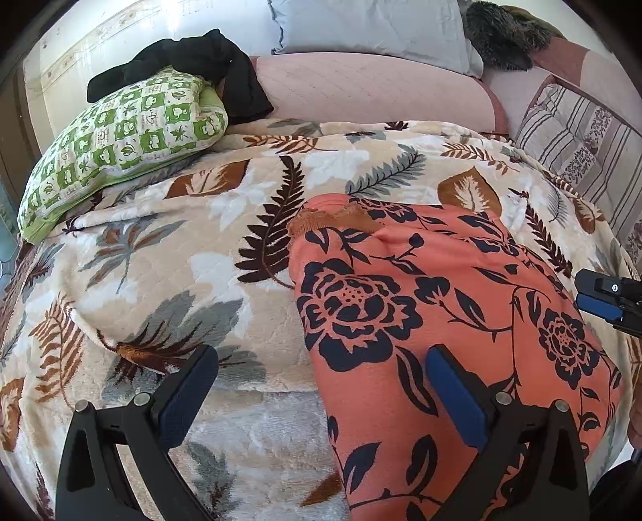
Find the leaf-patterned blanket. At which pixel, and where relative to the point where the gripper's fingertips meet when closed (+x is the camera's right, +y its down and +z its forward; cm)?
[180, 280], offset (-13.1, -3.0, 7.4)

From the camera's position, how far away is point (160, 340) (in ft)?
0.537

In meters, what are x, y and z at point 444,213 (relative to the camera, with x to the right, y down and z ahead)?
(0.129, -0.064, 0.227)

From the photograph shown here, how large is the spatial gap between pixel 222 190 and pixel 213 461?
0.307 metres

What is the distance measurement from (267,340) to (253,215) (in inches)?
6.07

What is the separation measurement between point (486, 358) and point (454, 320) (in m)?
0.028

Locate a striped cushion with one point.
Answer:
(573, 140)

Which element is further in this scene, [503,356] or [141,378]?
[141,378]

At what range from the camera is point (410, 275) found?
0.149 m

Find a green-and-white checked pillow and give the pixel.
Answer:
(120, 148)

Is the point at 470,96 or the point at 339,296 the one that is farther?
the point at 470,96

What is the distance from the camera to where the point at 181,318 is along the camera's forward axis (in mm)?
179

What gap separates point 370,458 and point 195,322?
0.160m

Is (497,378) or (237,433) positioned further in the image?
(237,433)

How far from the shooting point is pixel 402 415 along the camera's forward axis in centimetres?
8.9

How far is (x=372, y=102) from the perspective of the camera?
16.79 inches

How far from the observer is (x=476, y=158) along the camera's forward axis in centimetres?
39.5

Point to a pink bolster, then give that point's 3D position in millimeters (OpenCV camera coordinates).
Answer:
(361,88), at (88, -402, 410)

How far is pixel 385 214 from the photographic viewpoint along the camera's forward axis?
0.708 ft

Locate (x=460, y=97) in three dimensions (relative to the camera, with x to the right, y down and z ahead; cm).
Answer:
(36.1, -45.9, 42.9)

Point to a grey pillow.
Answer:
[369, 28]

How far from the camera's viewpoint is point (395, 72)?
406mm

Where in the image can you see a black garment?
(192, 64)
